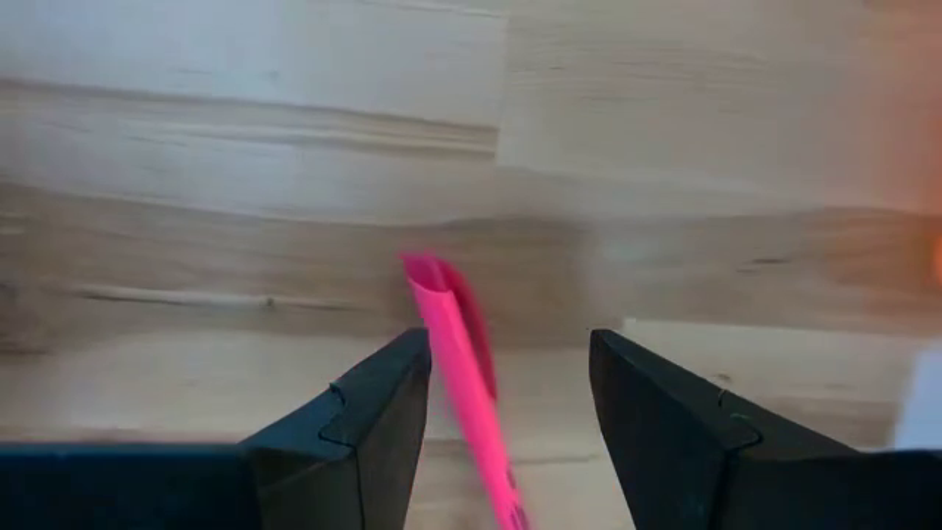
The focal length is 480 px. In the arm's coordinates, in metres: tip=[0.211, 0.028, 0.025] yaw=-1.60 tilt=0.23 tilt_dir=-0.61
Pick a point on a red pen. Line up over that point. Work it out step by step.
Red pen: pixel (458, 354)
Spot straight below the gripper: (490, 311)
Error right in the picture ≈ -0.011 m
Error up in the picture ≈ -0.011 m
Picture right, in the arm's axes = (cos(yaw), sin(yaw)) = (cos(-1.60), sin(-1.60)) = (-0.029, -1.000)
Picture up, in the arm's axes = (-sin(yaw), cos(yaw)) = (1.000, -0.029)
Move = error right × picture right + error up × picture up = -0.011 × (-0.029, -1.000) + (-0.011) × (1.000, -0.029) = (-0.011, 0.011) m
Goal = tip + move = (0.211, 0.028) + (-0.011, 0.011) = (0.200, 0.039) m
Length of the move = √((-0.011)² + 0.011²) = 0.016 m
Lined up already (within 0.02 m)? 0.016 < 0.02, so yes
